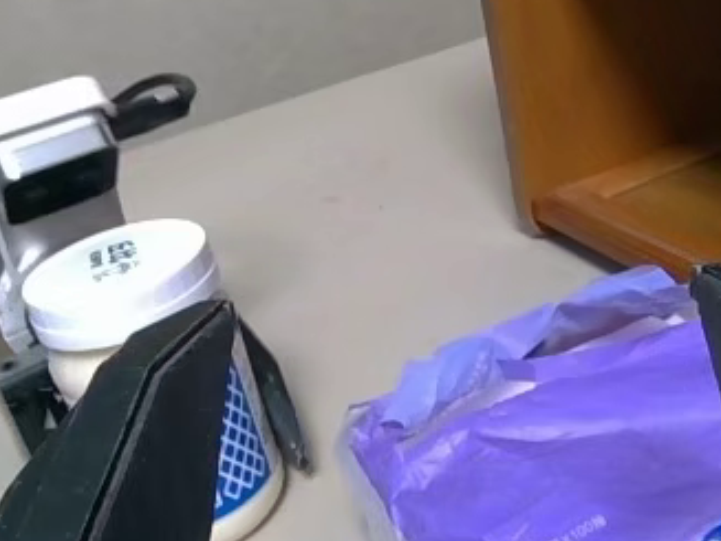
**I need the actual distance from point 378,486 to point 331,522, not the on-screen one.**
7.5 centimeters.

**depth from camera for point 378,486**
19.2 centimeters.

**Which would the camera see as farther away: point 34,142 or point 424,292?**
Point 424,292.

